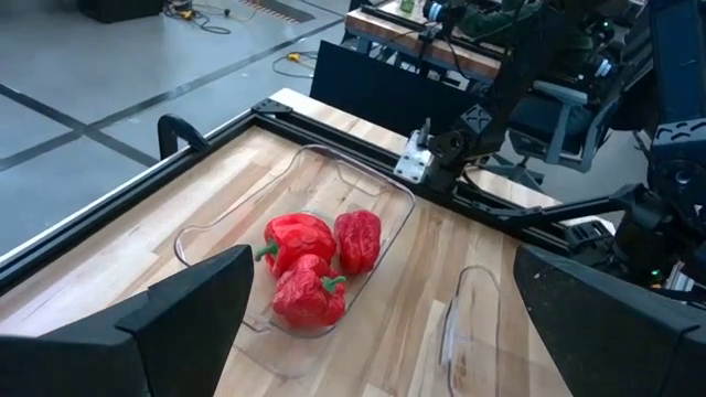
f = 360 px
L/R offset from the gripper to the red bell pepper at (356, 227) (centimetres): 0.9 to the left
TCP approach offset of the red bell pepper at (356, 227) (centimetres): 31.9
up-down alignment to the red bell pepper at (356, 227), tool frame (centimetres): 13.1 down
